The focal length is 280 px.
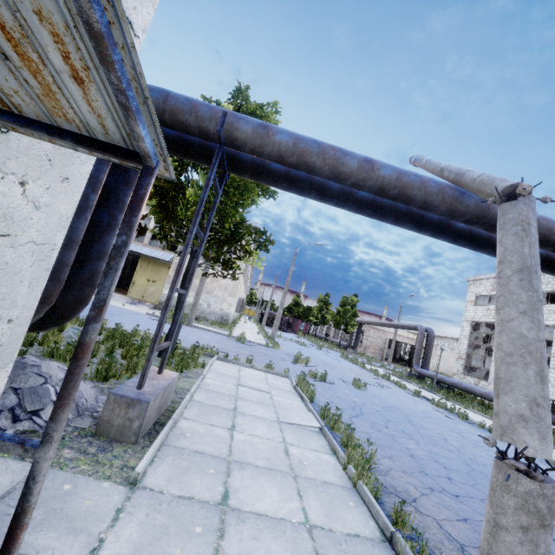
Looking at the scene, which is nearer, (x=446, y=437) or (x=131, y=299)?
(x=446, y=437)

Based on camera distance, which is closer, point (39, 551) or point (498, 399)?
point (39, 551)

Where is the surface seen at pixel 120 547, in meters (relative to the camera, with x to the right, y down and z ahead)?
(-1.31, 2.27, 2.33)

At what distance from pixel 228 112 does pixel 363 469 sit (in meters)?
6.09

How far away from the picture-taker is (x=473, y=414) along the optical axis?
51.2ft

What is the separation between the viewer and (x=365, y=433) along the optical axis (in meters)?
7.05

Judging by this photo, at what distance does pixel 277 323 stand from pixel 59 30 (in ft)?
80.5

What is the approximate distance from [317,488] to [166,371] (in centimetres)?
335

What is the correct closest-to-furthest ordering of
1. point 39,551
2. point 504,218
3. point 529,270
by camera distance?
point 39,551, point 529,270, point 504,218

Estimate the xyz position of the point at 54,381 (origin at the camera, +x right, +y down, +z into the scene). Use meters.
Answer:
(-3.37, 1.56, 4.19)

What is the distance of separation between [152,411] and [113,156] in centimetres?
371

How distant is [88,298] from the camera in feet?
17.0

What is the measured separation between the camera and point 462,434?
9.83m

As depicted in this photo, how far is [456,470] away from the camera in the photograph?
20.5 feet

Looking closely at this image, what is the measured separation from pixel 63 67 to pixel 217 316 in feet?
81.6

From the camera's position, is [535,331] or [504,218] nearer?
[535,331]

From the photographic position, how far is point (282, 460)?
450 cm

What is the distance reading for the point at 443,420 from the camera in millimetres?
11492

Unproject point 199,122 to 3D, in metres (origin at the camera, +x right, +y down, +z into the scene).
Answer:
(-1.28, -2.55, 4.58)

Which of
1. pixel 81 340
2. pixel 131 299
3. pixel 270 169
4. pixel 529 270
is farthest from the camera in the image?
pixel 131 299

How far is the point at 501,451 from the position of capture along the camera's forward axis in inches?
115

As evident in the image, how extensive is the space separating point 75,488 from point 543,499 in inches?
174

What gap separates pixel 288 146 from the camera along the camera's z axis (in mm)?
4656
